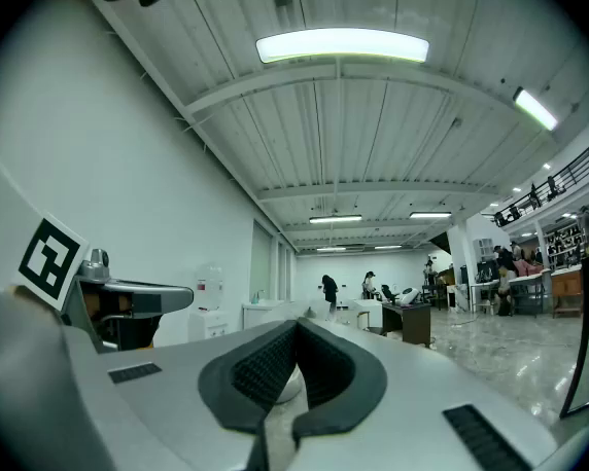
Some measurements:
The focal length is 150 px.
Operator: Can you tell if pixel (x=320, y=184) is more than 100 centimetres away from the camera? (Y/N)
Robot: Y
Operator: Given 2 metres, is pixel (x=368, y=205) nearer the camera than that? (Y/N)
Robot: N
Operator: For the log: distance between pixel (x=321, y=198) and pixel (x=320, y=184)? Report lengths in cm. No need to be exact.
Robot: Roughly 53 centimetres in a straight line.
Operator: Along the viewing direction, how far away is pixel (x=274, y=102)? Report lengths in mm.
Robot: Maybe 1322 millimetres.
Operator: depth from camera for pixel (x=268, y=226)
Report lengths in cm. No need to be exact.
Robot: Roughly 393 centimetres.
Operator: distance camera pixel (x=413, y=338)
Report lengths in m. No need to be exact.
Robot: 1.55 metres.
